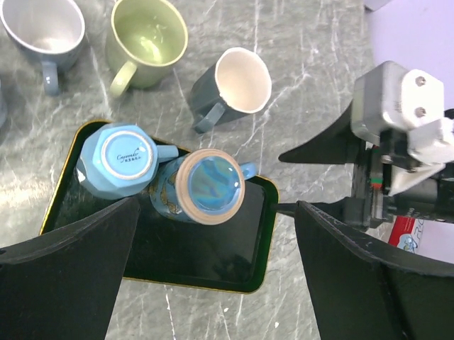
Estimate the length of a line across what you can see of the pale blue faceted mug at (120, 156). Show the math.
Real span ≈ 6.9 cm
Edge pixels: (96, 132), (147, 184)
Apparent span = sqrt((147 - 96)^2 + (184 - 132)^2) = 73 px
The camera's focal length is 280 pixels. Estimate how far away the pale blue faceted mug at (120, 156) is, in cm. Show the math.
Depth = focal length * real span / apparent span = 280 * 6.9 / 73 = 26.5 cm
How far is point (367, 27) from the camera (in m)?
0.680
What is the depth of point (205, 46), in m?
0.449
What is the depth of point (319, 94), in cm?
57.2
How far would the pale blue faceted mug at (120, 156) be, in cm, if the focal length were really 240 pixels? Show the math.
Depth = focal length * real span / apparent span = 240 * 6.9 / 73 = 22.7 cm
